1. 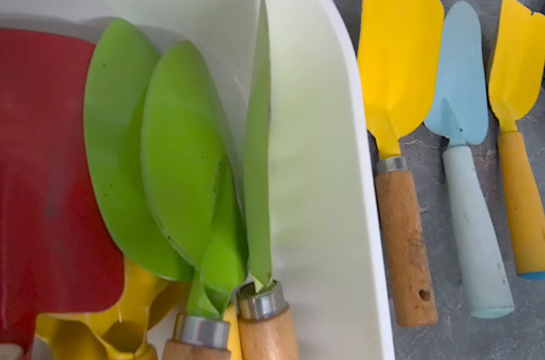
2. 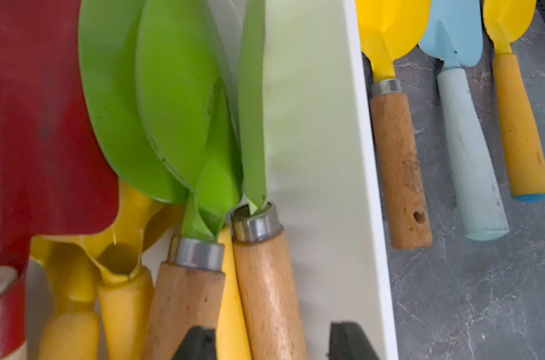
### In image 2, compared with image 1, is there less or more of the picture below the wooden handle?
more

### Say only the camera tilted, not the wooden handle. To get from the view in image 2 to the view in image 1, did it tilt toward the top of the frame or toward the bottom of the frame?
toward the top of the frame

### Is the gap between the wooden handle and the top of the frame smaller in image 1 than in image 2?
no

